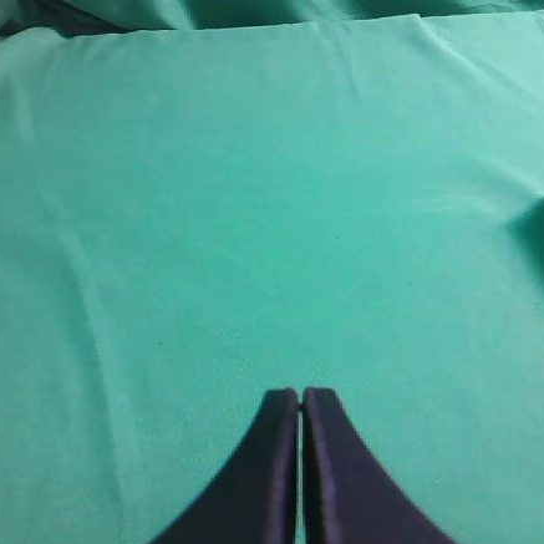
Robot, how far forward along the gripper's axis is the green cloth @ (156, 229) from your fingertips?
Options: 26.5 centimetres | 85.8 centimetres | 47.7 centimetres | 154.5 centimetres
26.5 centimetres
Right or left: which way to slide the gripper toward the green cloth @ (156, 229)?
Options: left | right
left
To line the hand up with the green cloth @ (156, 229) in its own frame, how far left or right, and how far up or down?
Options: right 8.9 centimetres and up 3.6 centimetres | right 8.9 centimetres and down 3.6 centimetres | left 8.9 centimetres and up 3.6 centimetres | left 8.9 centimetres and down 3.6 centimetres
left 8.9 centimetres and down 3.6 centimetres
